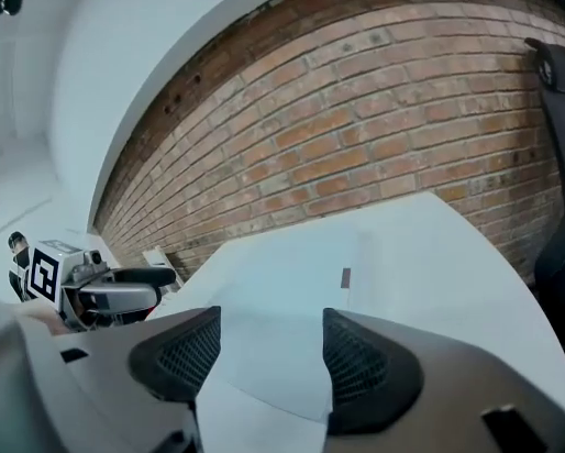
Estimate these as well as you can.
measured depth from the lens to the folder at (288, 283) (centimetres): 35.4
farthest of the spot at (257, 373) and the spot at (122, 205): spot at (122, 205)
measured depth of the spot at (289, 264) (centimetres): 41.0
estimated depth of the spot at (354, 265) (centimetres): 31.9
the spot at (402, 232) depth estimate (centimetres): 32.6
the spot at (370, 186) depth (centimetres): 45.6
